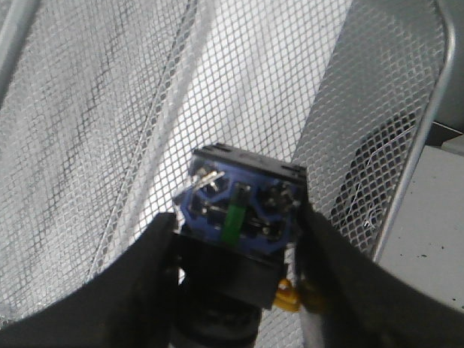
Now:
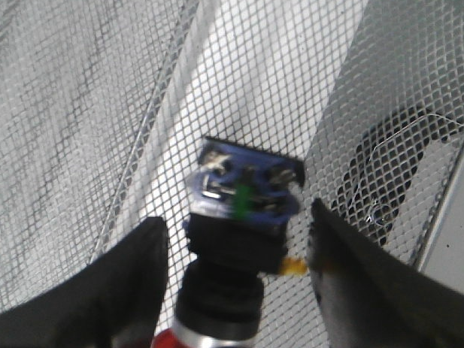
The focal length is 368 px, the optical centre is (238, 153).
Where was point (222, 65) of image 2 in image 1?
[218, 75]
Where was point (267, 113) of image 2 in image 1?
[257, 114]
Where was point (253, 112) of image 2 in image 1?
[245, 115]
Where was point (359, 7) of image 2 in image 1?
[338, 22]
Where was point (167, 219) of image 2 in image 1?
hidden
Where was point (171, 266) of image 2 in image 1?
hidden
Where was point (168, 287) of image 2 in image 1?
hidden
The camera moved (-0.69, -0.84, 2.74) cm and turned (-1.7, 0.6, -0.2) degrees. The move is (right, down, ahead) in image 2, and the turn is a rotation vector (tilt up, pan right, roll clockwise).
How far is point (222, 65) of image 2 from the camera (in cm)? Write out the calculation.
In image 1: (218, 75)
Lens distortion: small
Without the rotation = (218, 75) rotated by (1.7, -0.6, 0.2) degrees = (214, 63)
Parallax in x = 214 − 222 = -8 px, too small to triangulate
Depth by eye ≈ 23.2 cm
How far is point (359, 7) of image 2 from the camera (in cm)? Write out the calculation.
In image 1: (338, 22)
Lens distortion: small
Without the rotation = (338, 22) rotated by (1.7, -0.6, 0.2) degrees = (335, 10)
Parallax in x = 335 − 359 = -24 px
Pixels from centre = 335 − 238 = 97 px
Depth = (focal length × move right − pixels from centre × move ahead) ÷ parallax = (368 × (-0.69) − 97 × 2.74) ÷ (-24) = (-253.92 − 265.78) ÷ (-24) = -519.7 ÷ (-24) = 21.7 cm
